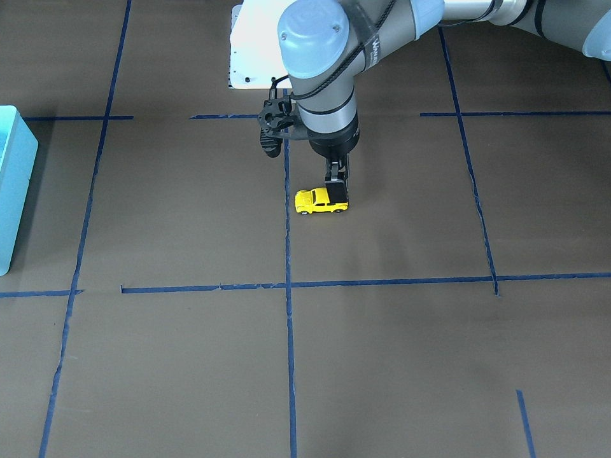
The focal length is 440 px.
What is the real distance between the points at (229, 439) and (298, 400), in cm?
12.8
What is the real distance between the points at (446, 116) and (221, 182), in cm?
53.2
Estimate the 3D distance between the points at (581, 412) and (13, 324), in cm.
101.0
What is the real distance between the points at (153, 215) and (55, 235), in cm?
18.7
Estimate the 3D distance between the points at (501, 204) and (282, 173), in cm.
46.7
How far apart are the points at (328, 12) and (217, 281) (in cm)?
53.5
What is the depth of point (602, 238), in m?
0.906
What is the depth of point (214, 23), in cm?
110.6
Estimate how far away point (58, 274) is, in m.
0.820
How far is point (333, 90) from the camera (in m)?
0.505
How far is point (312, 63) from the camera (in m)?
0.458
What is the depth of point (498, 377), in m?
0.780
